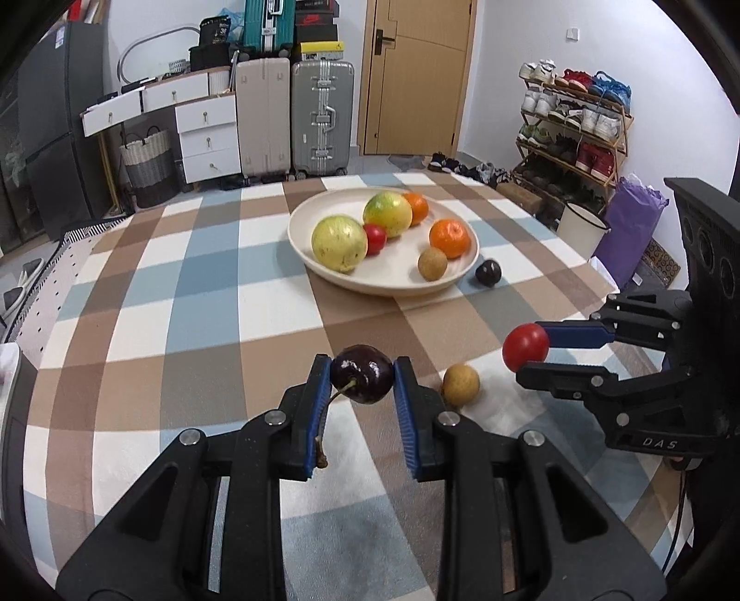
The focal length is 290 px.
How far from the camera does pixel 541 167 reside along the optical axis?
1.440 metres

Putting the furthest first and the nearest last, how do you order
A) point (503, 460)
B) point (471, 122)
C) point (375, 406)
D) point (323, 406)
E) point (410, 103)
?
point (471, 122) > point (410, 103) > point (375, 406) > point (323, 406) > point (503, 460)

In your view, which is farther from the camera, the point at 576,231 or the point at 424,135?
the point at 424,135

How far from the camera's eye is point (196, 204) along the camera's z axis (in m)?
0.370

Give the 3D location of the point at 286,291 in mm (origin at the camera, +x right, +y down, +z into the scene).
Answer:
(-67, 1, 244)

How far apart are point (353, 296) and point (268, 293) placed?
7.5cm

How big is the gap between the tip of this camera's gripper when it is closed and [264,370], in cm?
8.9

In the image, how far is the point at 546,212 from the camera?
1.405 m

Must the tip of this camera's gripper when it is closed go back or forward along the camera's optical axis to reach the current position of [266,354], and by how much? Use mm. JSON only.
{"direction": "forward", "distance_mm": 63}

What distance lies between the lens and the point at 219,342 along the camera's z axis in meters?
0.197

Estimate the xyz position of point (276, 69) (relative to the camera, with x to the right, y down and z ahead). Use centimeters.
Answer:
(-46.2, -118.2, 113.0)

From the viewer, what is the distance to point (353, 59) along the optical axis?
63.70 inches

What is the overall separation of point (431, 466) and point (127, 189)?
205.7 cm

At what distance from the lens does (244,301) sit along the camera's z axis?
9.11 inches

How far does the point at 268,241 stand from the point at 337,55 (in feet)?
5.488

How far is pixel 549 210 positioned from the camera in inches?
54.30

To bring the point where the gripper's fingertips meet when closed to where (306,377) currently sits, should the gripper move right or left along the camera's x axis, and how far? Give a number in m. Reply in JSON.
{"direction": "left", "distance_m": 0.038}

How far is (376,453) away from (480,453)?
0.099 meters

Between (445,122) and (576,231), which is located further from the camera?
(445,122)

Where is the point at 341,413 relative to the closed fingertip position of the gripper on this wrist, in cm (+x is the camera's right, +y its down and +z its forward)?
(-1.3, 4.2, 3.5)

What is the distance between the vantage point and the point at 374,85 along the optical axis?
5.962 ft

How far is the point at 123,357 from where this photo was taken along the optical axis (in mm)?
170

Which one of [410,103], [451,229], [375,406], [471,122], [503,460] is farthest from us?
[471,122]

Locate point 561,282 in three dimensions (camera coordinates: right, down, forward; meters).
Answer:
(0.240, -0.010, 0.284)

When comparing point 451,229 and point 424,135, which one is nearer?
point 451,229

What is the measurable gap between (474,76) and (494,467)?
2.929 metres

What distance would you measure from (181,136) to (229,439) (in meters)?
1.726
